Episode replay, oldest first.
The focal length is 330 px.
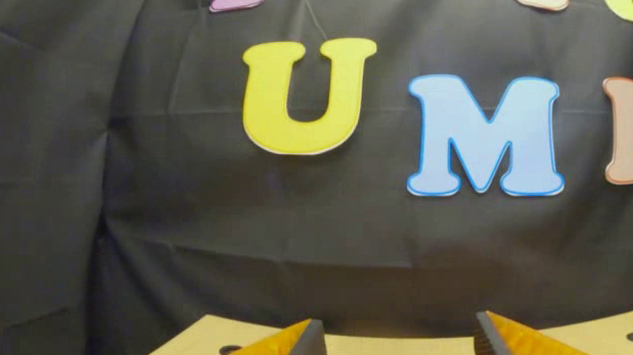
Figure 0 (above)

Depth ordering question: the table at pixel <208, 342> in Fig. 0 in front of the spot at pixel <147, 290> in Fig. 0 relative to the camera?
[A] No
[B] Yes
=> [B]
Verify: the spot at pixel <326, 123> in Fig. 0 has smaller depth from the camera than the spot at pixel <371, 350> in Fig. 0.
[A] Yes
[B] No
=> [B]
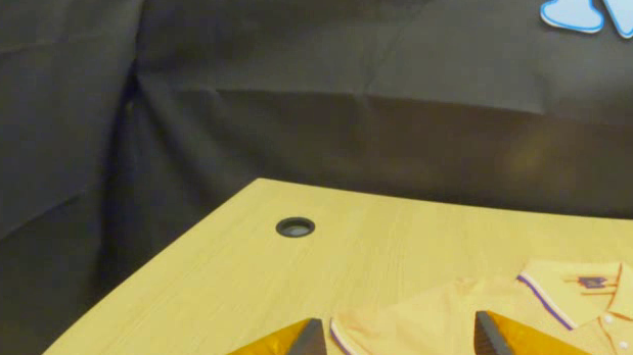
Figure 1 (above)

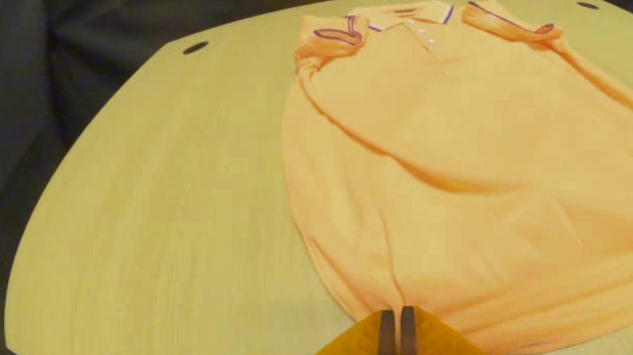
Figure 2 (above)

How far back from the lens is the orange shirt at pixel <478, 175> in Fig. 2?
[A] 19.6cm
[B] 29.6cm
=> [A]
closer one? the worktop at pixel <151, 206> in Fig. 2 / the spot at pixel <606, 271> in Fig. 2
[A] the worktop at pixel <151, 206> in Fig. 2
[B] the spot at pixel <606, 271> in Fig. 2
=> [B]
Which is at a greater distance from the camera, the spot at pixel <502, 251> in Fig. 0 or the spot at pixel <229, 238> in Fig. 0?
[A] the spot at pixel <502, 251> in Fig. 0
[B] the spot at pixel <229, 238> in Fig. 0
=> [B]
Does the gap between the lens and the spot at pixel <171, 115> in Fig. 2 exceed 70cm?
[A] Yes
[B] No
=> [B]
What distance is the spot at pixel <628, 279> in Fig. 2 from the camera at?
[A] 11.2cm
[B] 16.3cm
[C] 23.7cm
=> [A]
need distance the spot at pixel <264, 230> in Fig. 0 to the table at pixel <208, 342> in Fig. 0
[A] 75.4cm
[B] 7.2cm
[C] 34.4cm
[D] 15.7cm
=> [C]
